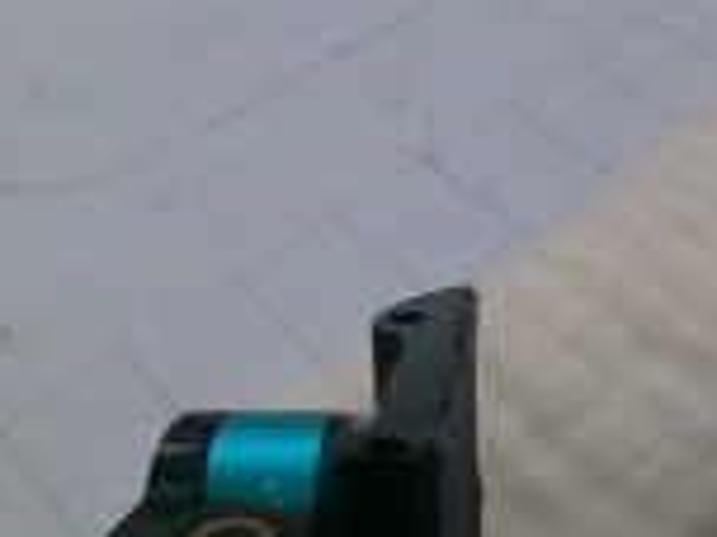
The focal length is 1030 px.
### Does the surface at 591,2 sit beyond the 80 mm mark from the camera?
Yes.

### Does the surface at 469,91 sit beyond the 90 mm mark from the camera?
Yes.

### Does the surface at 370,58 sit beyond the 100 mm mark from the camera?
Yes.

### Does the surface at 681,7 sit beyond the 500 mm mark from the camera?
No.

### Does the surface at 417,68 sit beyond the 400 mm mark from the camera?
No.

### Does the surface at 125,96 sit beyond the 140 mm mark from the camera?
Yes.

